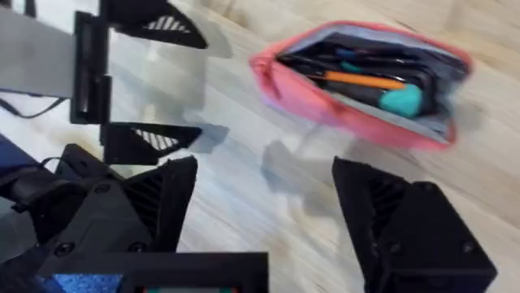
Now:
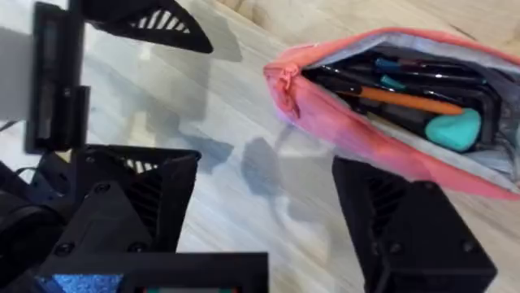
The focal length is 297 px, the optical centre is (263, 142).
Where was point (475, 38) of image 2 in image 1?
[416, 30]
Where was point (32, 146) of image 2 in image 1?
[75, 117]
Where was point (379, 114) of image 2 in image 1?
[343, 92]
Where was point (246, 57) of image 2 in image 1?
[236, 54]
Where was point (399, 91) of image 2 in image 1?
[357, 73]
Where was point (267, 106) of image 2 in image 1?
[255, 93]
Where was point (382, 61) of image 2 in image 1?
[342, 50]
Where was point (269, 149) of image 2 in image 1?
[259, 130]
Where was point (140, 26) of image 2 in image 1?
[150, 28]
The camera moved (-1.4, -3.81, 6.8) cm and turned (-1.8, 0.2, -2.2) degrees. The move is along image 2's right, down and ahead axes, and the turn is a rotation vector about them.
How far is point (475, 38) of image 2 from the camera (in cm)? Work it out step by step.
Match in image 1: (416, 30)
Lens distortion: small
Without the rotation = (416, 30) rotated by (1.8, -0.2, 2.2) degrees = (421, 25)
Shift in x = 421 - 475 = -54 px
Pixels from centre = 421 - 263 = 158 px
Depth = (focal length × move right - pixels from centre × move ahead) / shift = (297 × (-1.4) - 158 × 6.8) / (-54) = (-415.8 - 1074.4) / (-54) = -1490.2 / (-54) = 27.6 cm
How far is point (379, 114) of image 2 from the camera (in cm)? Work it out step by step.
Match in image 1: (343, 92)
Lens distortion: small
Without the rotation = (343, 92) rotated by (1.8, -0.2, 2.2) degrees = (344, 86)
Shift in x = 344 - 379 = -35 px
Pixels from centre = 344 - 263 = 81 px
Depth = (focal length × move right - pixels from centre × move ahead) / shift = (297 × (-1.4) - 81 × 6.8) / (-35) = (-415.8 - 550.8) / (-35) = -966.6 / (-35) = 27.6 cm
